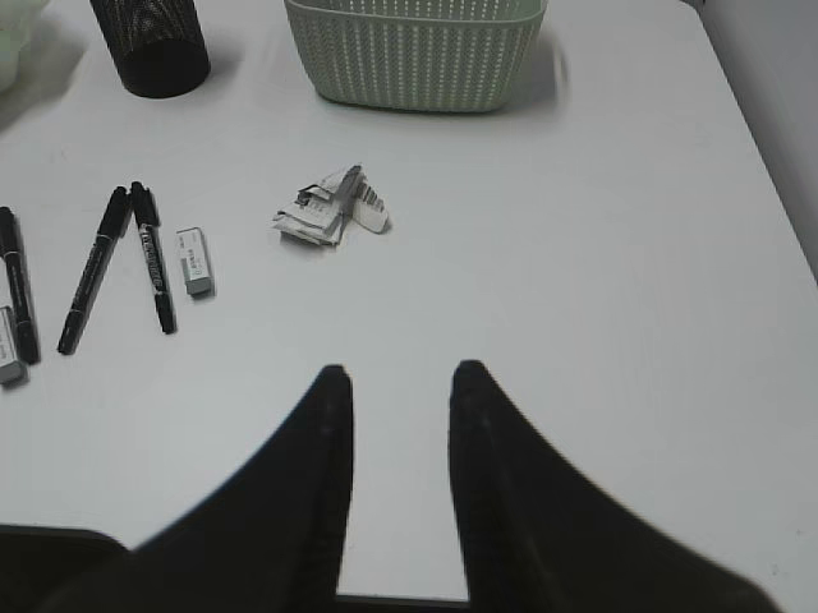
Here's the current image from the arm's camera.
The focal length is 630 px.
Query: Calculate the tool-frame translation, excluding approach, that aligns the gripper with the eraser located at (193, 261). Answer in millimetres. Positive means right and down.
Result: [-130, 80]
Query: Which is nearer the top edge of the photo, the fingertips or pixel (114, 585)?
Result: the fingertips
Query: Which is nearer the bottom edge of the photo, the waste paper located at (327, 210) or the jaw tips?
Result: the jaw tips
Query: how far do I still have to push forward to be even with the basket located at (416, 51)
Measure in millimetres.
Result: 390
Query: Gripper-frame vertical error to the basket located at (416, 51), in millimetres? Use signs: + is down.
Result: -37
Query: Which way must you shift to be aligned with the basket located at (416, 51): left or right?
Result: right
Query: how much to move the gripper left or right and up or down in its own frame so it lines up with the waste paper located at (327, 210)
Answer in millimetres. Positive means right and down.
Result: [-47, 57]
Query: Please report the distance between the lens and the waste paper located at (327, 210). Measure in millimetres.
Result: 425
